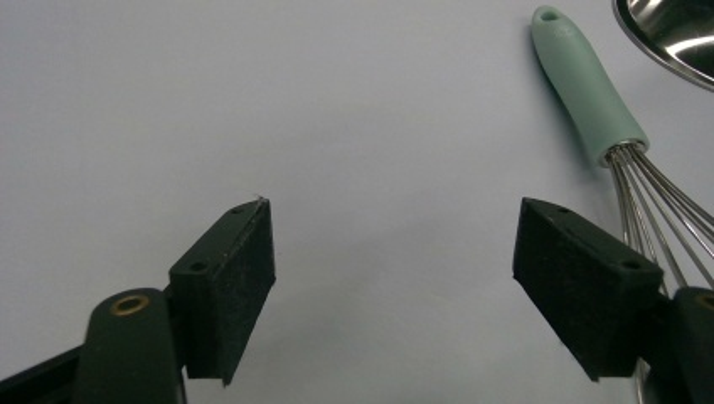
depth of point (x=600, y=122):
17.2 cm
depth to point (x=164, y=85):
19.1 cm
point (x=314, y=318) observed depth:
13.7 cm
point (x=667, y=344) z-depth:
6.2 cm
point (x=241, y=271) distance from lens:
7.8 cm
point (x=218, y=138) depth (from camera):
17.6 cm
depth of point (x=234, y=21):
22.3 cm
